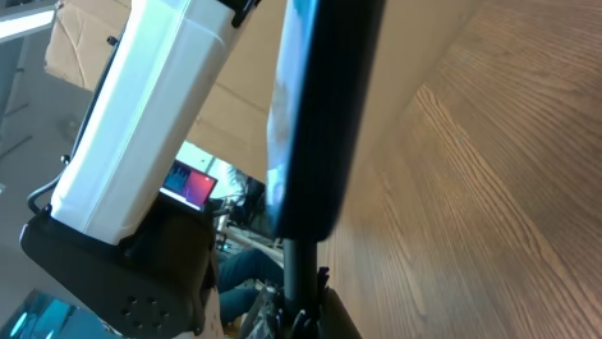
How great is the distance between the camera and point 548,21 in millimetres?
526

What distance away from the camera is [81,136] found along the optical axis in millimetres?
264

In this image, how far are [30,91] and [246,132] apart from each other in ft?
13.262

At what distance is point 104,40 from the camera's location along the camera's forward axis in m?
0.829

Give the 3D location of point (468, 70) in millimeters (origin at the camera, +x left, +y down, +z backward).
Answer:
(-273, -161, -663)

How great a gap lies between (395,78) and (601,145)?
502 mm

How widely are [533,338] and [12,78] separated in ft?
15.114

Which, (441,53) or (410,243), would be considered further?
(441,53)

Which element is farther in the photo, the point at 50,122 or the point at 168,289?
the point at 50,122

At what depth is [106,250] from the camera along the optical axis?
0.932 ft

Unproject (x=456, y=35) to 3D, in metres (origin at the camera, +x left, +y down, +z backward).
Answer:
(-0.299, -0.257, -0.776)

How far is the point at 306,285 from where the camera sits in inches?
3.12

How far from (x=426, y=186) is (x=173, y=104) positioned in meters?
0.462

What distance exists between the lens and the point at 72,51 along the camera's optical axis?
848 mm

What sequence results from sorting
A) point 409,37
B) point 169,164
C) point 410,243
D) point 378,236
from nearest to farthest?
point 169,164 < point 410,243 < point 378,236 < point 409,37

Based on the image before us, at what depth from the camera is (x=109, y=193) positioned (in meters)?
0.270

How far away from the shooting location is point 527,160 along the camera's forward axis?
0.442 meters

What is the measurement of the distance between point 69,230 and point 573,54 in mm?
520

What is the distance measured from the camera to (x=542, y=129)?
0.444m

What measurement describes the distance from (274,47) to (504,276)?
0.599 m

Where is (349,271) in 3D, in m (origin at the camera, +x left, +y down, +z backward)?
(-0.084, 0.174, -0.714)

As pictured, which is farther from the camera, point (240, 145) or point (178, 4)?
point (240, 145)

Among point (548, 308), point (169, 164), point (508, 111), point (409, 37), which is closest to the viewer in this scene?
point (169, 164)
